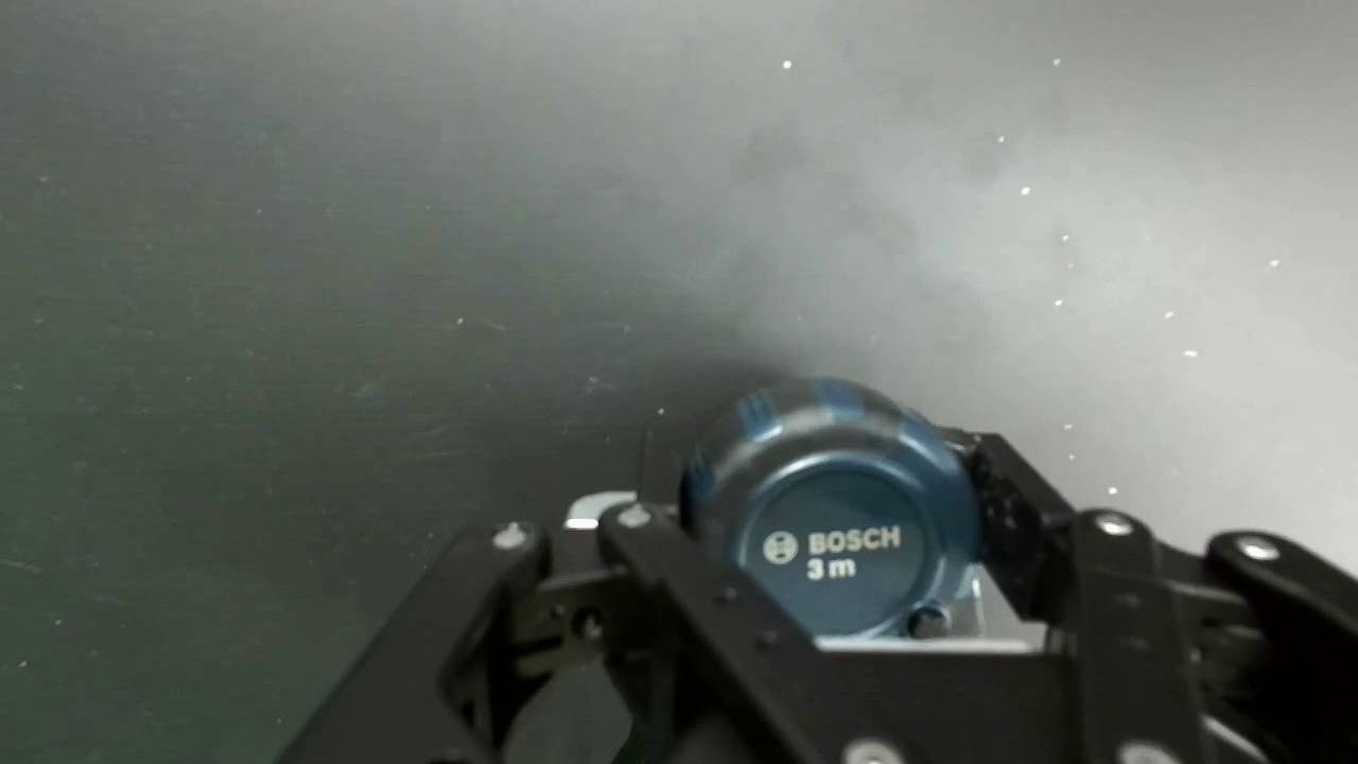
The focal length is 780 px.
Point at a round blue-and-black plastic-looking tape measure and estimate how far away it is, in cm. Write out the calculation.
Position in the image: (833, 514)
Opposite edges: (731, 411), (953, 600)
Apparent span = √((953 - 731)² + (600 - 411)²) = 292 px
Real span ≈ 5.7 cm
Distance from the camera = focal length × real span / apparent span = 780 × 5.7 / 292 = 15.2 cm
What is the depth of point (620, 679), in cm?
12.0
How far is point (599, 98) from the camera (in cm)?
18.2
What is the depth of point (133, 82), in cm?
18.2
